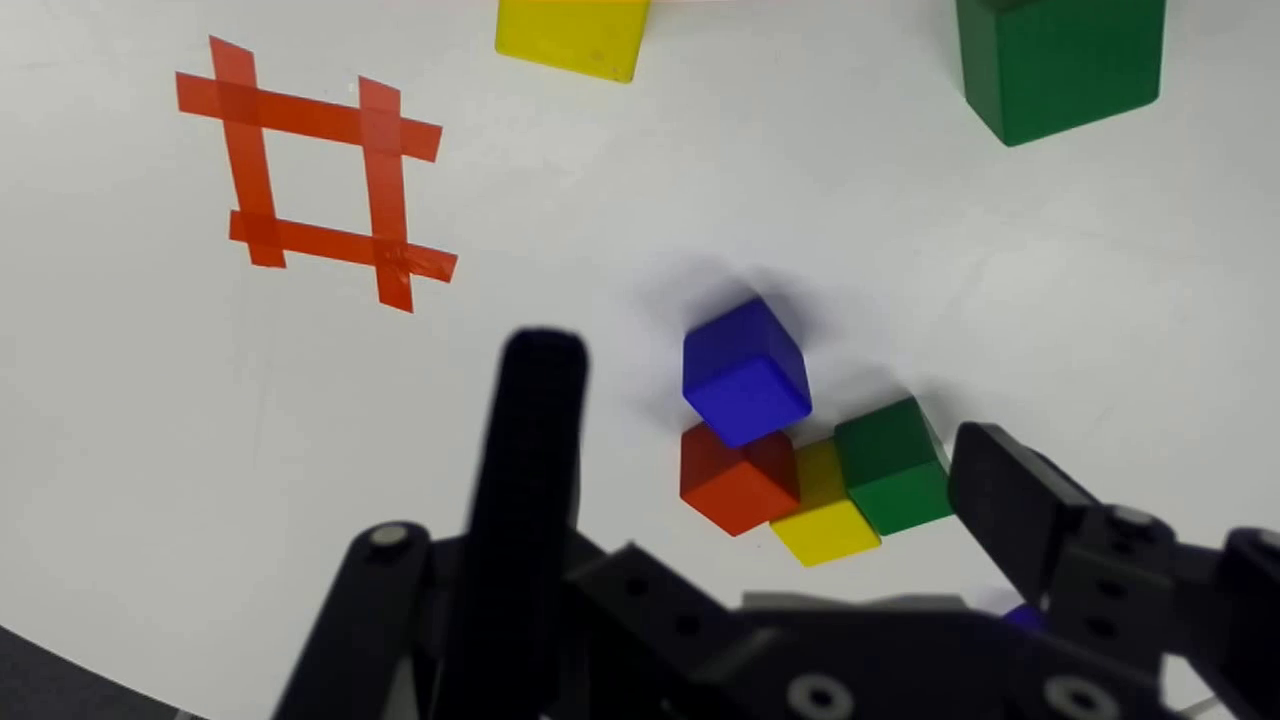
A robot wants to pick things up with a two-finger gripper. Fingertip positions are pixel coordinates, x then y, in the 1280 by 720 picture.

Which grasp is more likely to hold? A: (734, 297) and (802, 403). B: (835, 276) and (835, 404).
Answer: A

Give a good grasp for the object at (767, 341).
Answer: [[679, 402], [815, 322]]

